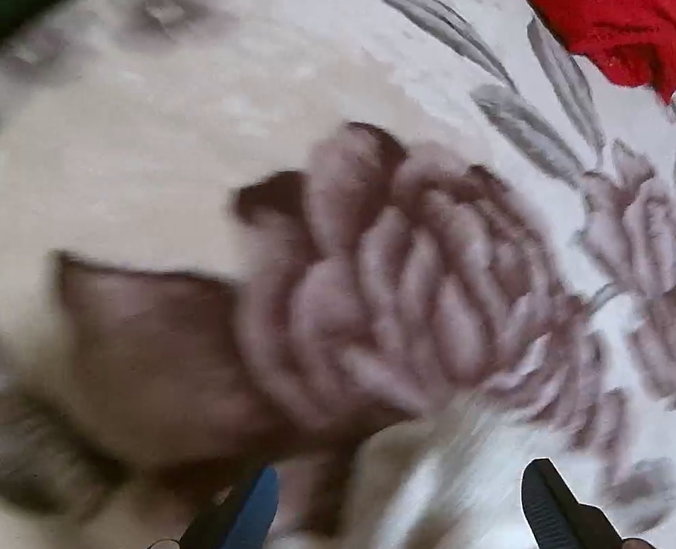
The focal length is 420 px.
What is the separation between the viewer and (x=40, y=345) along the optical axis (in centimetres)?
20.4

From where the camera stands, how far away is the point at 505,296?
13.95 inches

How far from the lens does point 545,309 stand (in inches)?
14.72

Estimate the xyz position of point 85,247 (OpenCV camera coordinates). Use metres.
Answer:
(-0.158, -0.023, 0.230)

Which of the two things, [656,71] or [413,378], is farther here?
[656,71]

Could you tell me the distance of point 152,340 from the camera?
233 millimetres

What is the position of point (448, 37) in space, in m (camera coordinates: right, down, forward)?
(0.113, -0.275, 0.415)

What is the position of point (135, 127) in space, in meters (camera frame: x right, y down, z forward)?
(-0.143, -0.107, 0.261)

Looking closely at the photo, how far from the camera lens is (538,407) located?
340mm

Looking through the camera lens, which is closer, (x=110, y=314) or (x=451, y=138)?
(x=110, y=314)

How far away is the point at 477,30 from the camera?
446mm

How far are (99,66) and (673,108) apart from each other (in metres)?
1.062

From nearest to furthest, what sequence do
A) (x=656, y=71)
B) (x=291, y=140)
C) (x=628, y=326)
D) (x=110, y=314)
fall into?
(x=110, y=314)
(x=291, y=140)
(x=628, y=326)
(x=656, y=71)

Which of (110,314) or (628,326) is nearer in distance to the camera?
(110,314)

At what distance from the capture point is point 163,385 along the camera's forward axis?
22.8cm

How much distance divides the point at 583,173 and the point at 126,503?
575mm

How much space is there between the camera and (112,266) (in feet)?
0.769

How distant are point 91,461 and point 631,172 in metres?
0.737

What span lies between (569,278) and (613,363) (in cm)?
12.4

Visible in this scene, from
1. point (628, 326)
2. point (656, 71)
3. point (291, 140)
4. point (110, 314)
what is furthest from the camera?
point (656, 71)

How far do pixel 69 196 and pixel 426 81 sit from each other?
324 millimetres

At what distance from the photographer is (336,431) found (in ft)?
0.859

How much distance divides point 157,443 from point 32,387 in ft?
0.285
